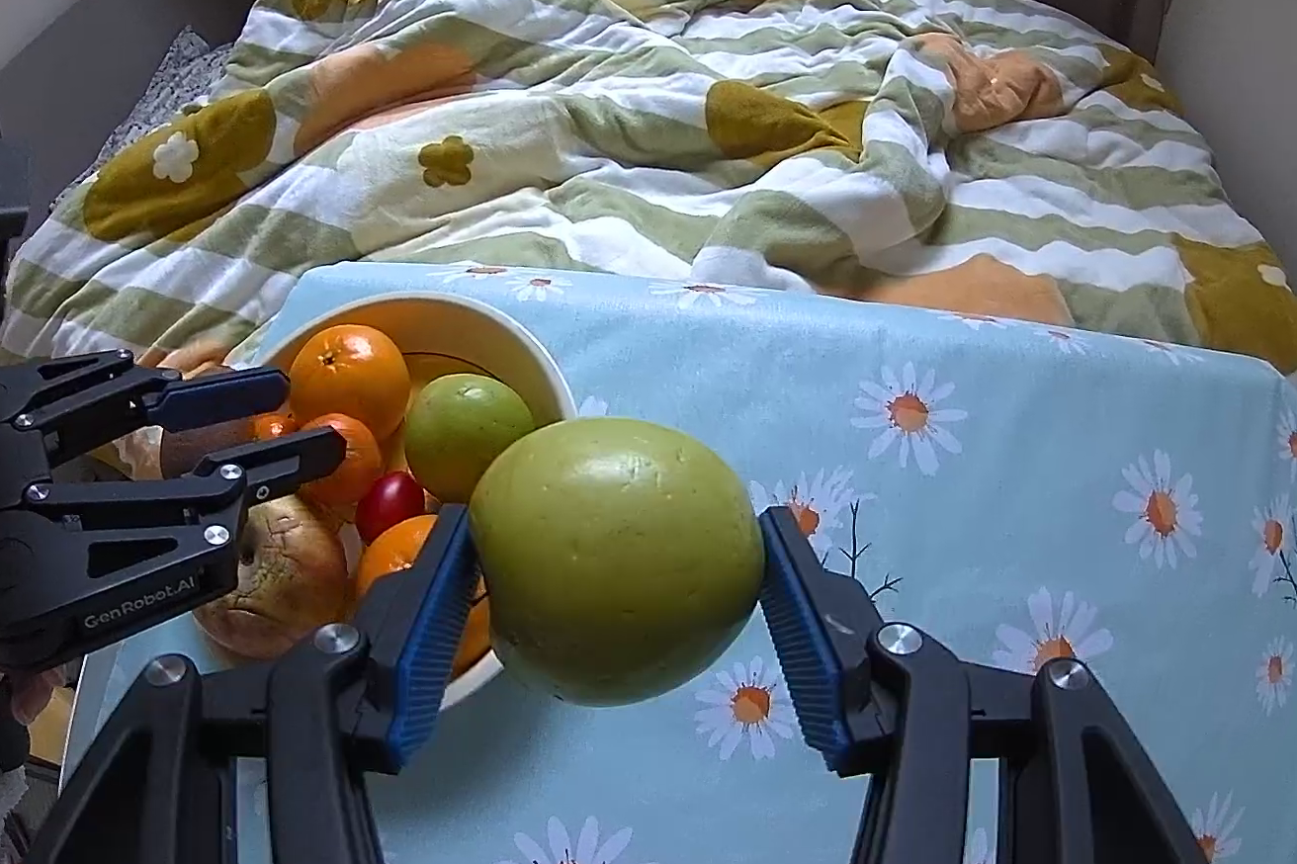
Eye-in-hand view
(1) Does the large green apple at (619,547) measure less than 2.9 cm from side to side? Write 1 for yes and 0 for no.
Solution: 0
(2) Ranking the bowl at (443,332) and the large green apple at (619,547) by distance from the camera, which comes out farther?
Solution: Looks like the bowl.
